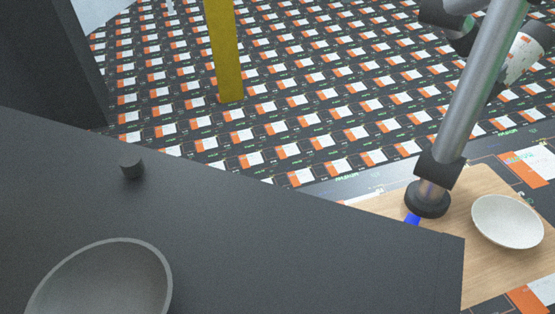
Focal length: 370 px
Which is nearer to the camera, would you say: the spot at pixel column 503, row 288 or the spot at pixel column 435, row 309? the spot at pixel column 435, row 309
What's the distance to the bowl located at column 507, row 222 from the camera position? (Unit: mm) approx. 936 mm
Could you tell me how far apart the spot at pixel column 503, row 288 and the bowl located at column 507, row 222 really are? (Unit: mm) approx. 190 mm
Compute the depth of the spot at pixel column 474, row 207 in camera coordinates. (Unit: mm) approx. 938 mm
